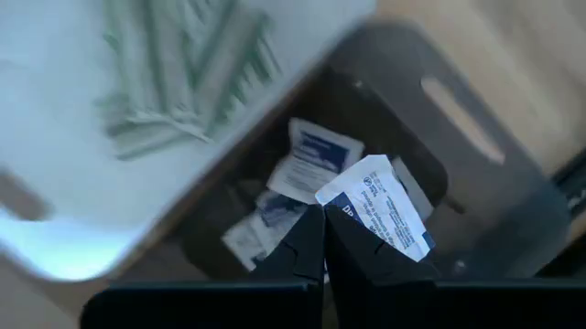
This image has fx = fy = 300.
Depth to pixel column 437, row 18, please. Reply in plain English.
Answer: Its depth is about 185 millimetres.
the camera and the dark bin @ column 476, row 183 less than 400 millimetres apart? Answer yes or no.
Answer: yes
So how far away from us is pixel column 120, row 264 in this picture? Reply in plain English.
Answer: The camera is 212 millimetres from pixel column 120, row 264.
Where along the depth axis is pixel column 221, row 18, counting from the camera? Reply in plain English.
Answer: Its depth is about 174 millimetres.
